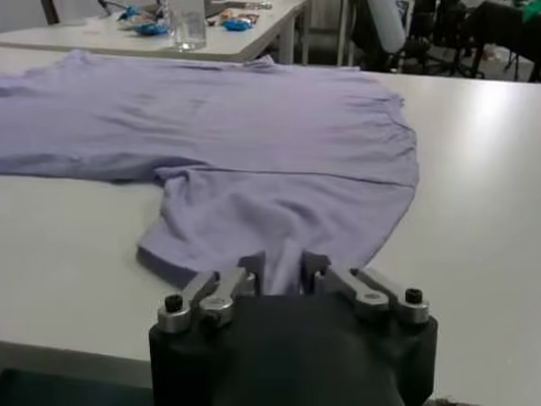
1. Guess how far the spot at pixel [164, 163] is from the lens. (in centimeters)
34.8 cm
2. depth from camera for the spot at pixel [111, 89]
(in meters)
0.537 m
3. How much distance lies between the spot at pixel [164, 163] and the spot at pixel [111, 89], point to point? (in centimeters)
26.0 cm
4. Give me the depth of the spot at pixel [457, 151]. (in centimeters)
38.0 cm
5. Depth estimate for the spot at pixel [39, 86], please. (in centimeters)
54.4 cm
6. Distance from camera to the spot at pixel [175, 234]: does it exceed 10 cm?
yes
